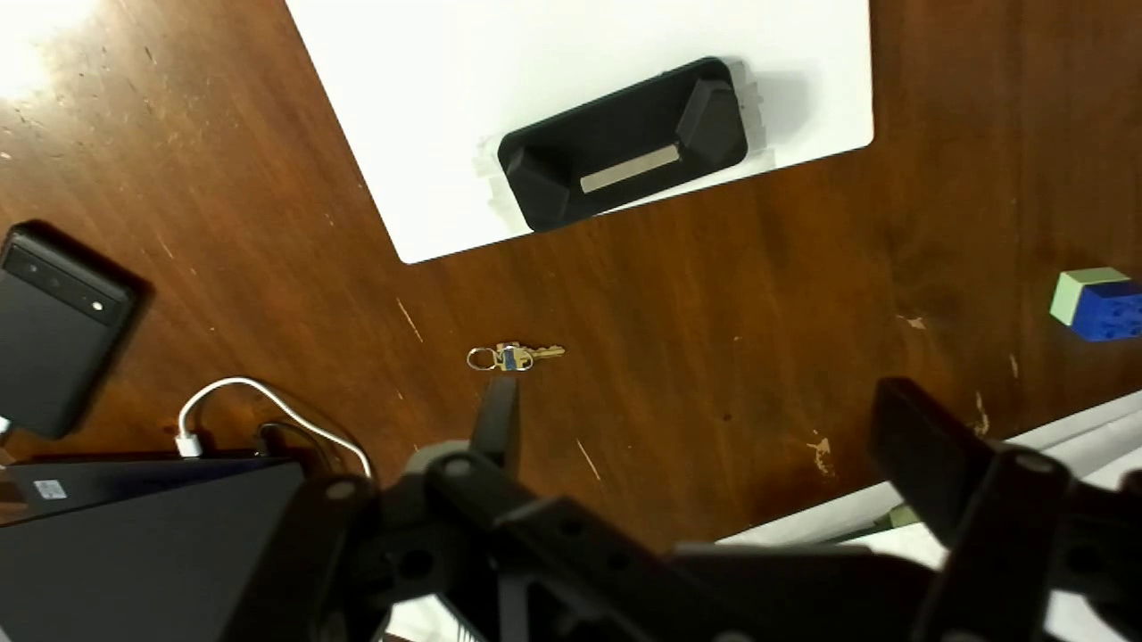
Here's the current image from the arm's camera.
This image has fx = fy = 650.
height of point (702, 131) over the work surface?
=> 54 mm
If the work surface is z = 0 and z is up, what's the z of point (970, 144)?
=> 0 mm
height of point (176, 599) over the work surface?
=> 52 mm
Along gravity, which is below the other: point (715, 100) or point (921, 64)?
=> point (921, 64)
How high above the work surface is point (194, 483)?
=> 32 mm
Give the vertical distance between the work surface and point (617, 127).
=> 15 mm
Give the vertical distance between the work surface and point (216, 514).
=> 35 mm
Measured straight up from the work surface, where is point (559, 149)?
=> 16 mm
